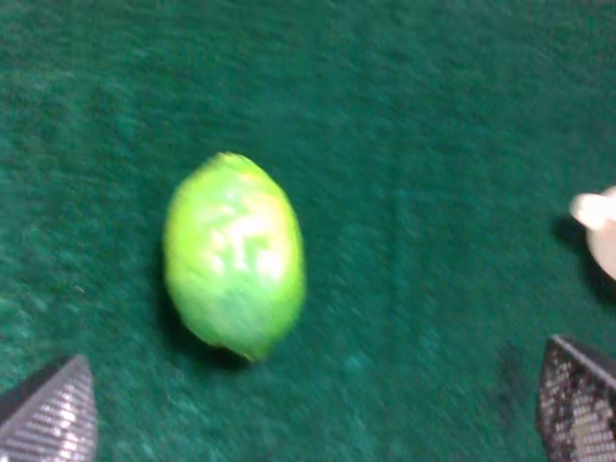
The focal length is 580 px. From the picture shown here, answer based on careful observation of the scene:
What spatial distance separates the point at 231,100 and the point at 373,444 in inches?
7.40

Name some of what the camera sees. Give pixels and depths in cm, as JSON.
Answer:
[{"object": "fruit", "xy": [233, 254], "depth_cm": 22.8}]

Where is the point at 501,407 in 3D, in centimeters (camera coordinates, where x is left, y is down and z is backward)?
(-10.2, 9.4, -31.5)

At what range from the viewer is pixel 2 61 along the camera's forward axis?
274 millimetres

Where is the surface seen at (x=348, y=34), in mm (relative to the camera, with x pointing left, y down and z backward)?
(-20, -104, -310)

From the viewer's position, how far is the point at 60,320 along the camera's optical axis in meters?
0.273

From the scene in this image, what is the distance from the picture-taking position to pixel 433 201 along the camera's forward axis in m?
0.315

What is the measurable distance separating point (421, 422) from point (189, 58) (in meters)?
0.219

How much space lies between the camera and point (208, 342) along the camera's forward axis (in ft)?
0.785

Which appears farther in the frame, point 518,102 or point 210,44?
point 518,102

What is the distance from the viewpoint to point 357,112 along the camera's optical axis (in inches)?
12.16

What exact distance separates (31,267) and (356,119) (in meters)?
0.174

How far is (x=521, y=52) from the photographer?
0.329 metres

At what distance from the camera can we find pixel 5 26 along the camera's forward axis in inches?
10.85

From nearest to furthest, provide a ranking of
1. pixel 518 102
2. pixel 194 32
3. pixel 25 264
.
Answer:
pixel 25 264 < pixel 194 32 < pixel 518 102

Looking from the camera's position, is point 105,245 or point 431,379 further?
point 431,379

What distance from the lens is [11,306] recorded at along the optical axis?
269 millimetres

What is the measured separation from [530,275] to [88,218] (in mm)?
232
